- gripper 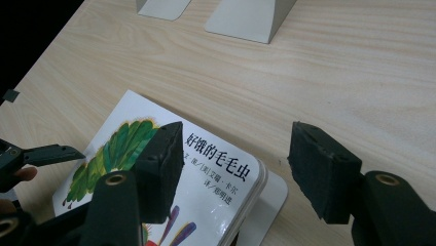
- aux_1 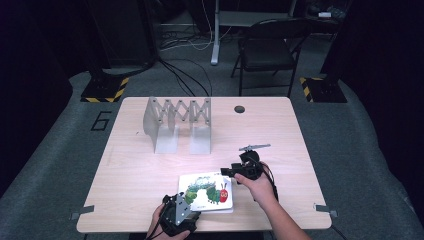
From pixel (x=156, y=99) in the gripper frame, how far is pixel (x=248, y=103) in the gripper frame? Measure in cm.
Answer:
10.1 cm
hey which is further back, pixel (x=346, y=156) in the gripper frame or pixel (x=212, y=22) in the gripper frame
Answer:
pixel (x=212, y=22) in the gripper frame
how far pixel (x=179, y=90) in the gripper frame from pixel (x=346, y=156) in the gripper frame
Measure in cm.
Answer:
About 17.8 cm apart.
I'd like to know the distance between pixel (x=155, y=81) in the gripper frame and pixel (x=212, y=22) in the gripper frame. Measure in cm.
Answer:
approx 8.8 cm
